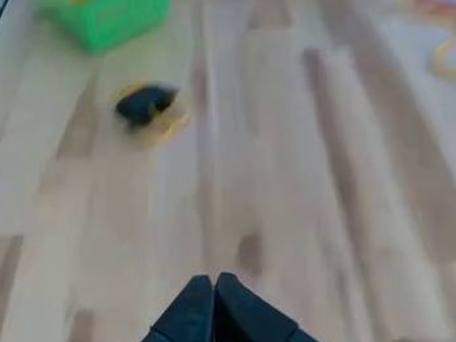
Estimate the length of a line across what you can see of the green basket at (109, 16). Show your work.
Actual size ≈ 11.1 cm
Edge pixels: (56, 18), (164, 18)
Apparent size = 164 − 56 = 108 px
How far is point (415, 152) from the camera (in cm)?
31.5
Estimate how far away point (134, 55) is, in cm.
40.9
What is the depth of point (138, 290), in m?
0.266
